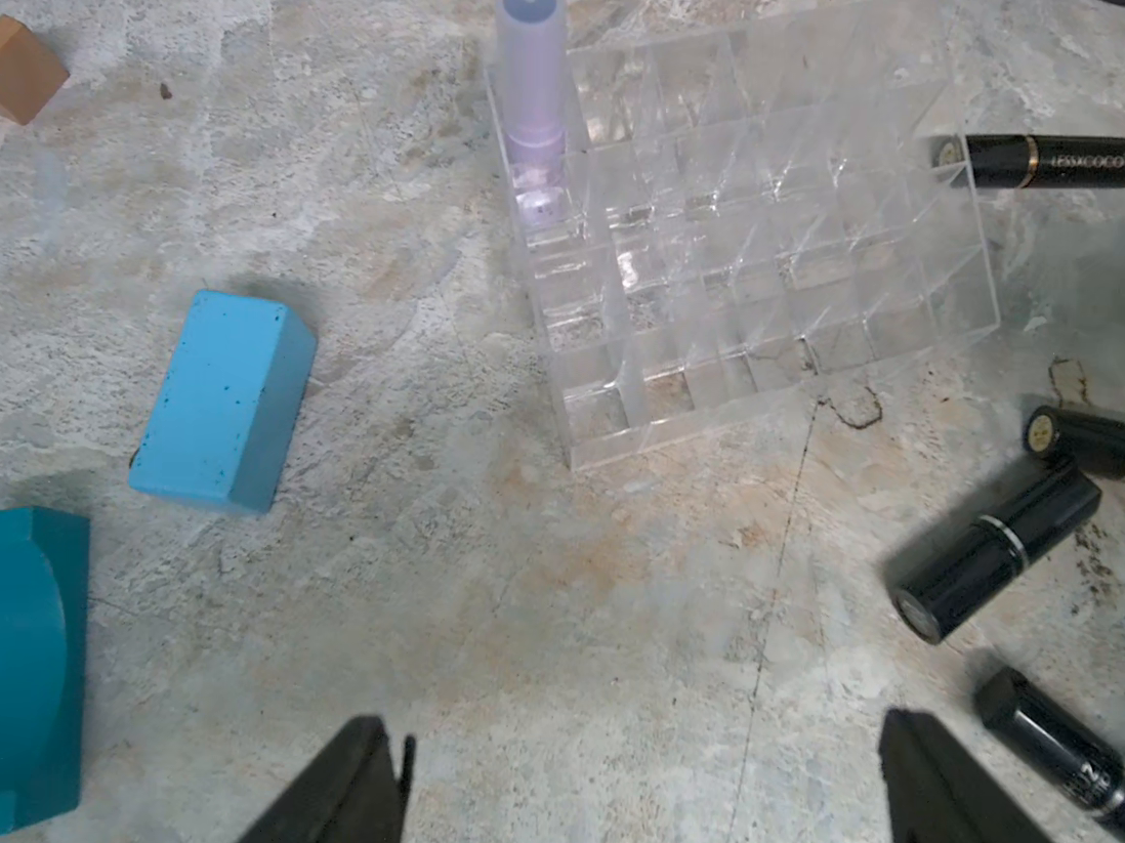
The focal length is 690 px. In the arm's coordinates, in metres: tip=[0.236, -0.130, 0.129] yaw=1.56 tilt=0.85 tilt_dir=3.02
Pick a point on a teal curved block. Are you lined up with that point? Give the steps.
Teal curved block: pixel (8, 557)
Going straight down, the gripper lands at: (593, 695)
Error right in the image: about -0.158 m
Error up in the image: about 0.034 m
Image right, in the arm's axes = (cos(yaw), sin(yaw)) = (cos(1.56), sin(1.56)) = (0.011, 1.000)
Image up, in the arm's axes = (-sin(yaw), cos(yaw)) = (-1.000, 0.011)
Move = error right * image right + error up * image up = -0.158 * (0.011, 1.000) + 0.034 * (-1.000, 0.011) = (-0.036, -0.158) m
New position = tip + move = (0.236, -0.130) + (-0.036, -0.158) = (0.200, -0.288) m
Length of the move = sqrt((-0.036)^2 + (-0.158)^2) = 0.162 m
Lined up (within 0.02 m)? 0.162 >= 0.02, so no
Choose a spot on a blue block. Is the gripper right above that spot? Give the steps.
Blue block: pixel (234, 386)
Going straight down, the gripper lands at: (593, 695)
Error right in the image: about -0.106 m
Error up in the image: about 0.078 m
Image right, in the arm's axes = (cos(yaw), sin(yaw)) = (cos(1.56), sin(1.56)) = (0.011, 1.000)
Image up, in the arm's axes = (-sin(yaw), cos(yaw)) = (-1.000, 0.011)
Move = error right * image right + error up * image up = -0.106 * (0.011, 1.000) + 0.078 * (-1.000, 0.011) = (-0.079, -0.105) m
New position = tip + move = (0.236, -0.130) + (-0.079, -0.105) = (0.157, -0.235) m
Length of the move = sqrt((-0.079)^2 + (-0.105)^2) = 0.131 m
Lined up (within 0.02 m)? 0.131 >= 0.02, so no
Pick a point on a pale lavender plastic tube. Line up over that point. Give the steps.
Pale lavender plastic tube: pixel (541, 45)
Going straight down, the gripper lands at: (593, 695)
Error right in the image: about -0.020 m
Error up in the image: about 0.135 m
Image right, in the arm's axes = (cos(yaw), sin(yaw)) = (cos(1.56), sin(1.56)) = (0.011, 1.000)
Image up, in the arm's axes = (-sin(yaw), cos(yaw)) = (-1.000, 0.011)
Move = error right * image right + error up * image up = -0.020 * (0.011, 1.000) + 0.135 * (-1.000, 0.011) = (-0.135, -0.019) m
New position = tip + move = (0.236, -0.130) + (-0.135, -0.019) = (0.101, -0.149) m
Length of the move = sqrt((-0.135)^2 + (-0.019)^2) = 0.136 m
Lined up already (within 0.02 m)? 0.136 >= 0.02, so no
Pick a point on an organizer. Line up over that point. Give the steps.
Organizer: pixel (828, 250)
Going straight down, the gripper lands at: (593, 695)
Error right in the image: about 0.088 m
Error up in the image: about 0.147 m
Image right, in the arm's axes = (cos(yaw), sin(yaw)) = (cos(1.56), sin(1.56)) = (0.011, 1.000)
Image up, in the arm's axes = (-sin(yaw), cos(yaw)) = (-1.000, 0.011)
Move = error right * image right + error up * image up = 0.088 * (0.011, 1.000) + 0.147 * (-1.000, 0.011) = (-0.146, 0.090) m
New position = tip + move = (0.236, -0.130) + (-0.146, 0.090) = (0.090, -0.040) m
Length of the move = sqrt((-0.146)^2 + 0.090^2) = 0.172 m
Lined up already (within 0.02 m)? 0.172 >= 0.02, so no
